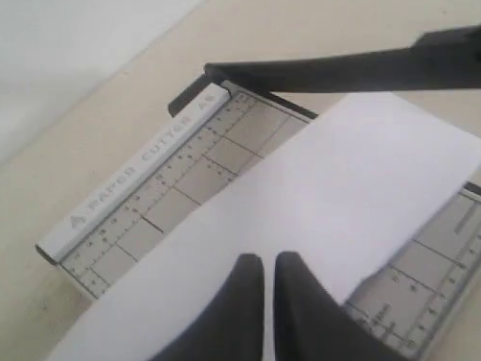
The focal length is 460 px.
- Actual length of the ruler bar at <99, 205>, please.
a: 378 mm
b: 250 mm
c: 165 mm
d: 109 mm
- c
- Work out how far the ruler bar at <99, 205> is from the camera's viewpoint.
a: 303 mm
b: 109 mm
c: 153 mm
d: 215 mm
- a
